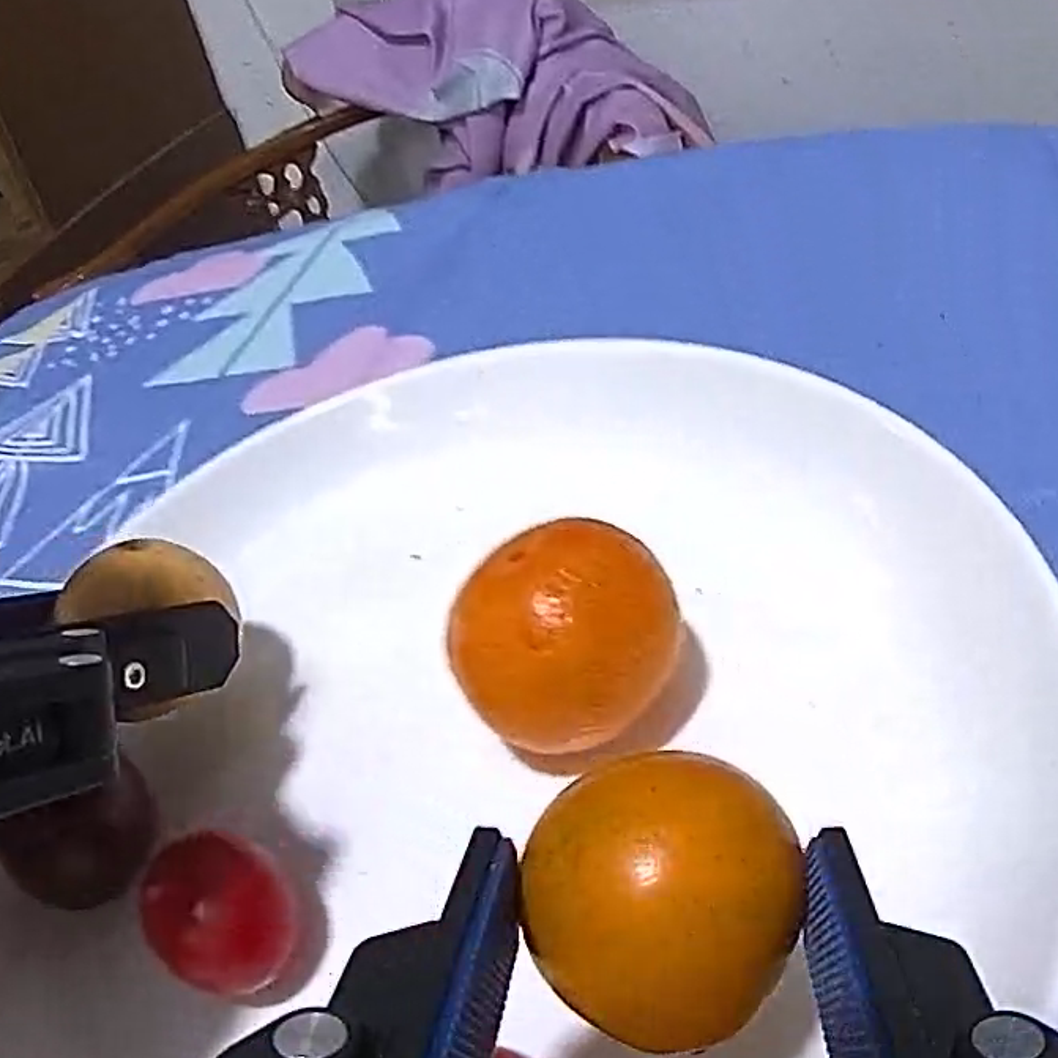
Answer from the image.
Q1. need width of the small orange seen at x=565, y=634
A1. 4.4 cm

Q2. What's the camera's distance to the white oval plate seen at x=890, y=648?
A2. 19.6 cm

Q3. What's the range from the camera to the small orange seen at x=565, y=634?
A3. 17.6 cm

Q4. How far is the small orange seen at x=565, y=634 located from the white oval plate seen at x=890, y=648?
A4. 6.7 cm

